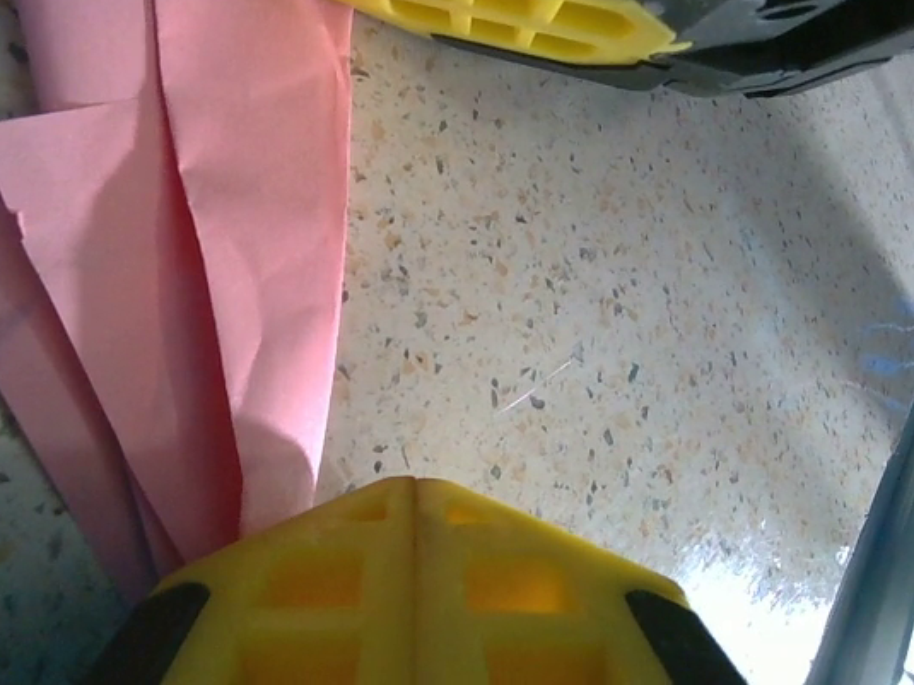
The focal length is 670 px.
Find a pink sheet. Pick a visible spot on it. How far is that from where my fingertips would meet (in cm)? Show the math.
Where the fingertips would meet: pixel (413, 518), depth ≈ 9.3 cm
Pink sheet: pixel (175, 197), depth ≈ 8.6 cm
Ahead = object depth − fingertip depth = 8.6 − 9.3 = -0.7 cm
Right of the fingertips ≈ -3.1 cm
Down from the fingertips ≈ -4.4 cm
Straight-line distance = √(ahead² + right² + down²) = √((-0.7)² + (-3.1)² + (-4.4)²) = 5.4 cm
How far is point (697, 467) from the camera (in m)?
0.16
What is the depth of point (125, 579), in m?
0.08
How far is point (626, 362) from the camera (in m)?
0.15
